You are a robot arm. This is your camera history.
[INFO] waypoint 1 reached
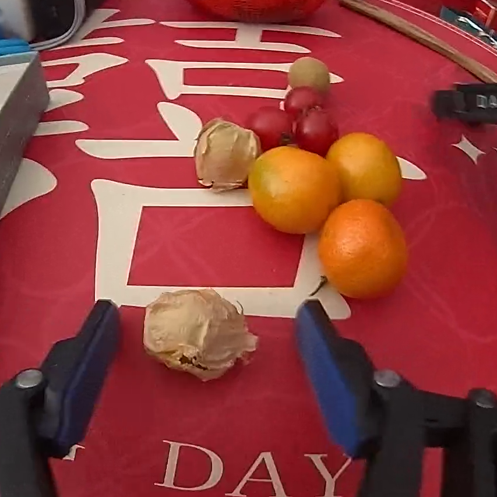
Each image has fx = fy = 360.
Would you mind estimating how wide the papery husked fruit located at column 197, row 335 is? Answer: 3.3 cm
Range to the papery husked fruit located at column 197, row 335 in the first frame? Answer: 9.8 cm
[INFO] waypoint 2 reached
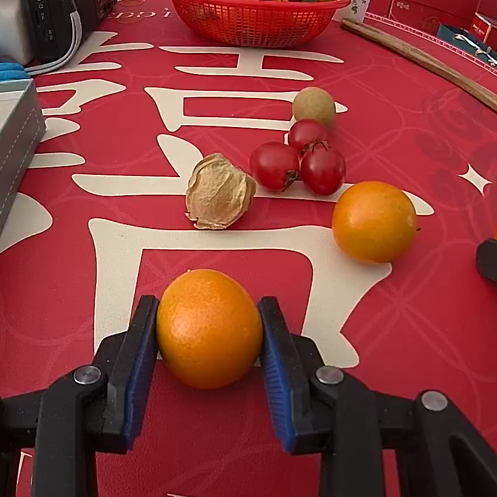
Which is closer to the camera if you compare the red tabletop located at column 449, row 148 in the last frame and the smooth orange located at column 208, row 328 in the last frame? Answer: the smooth orange
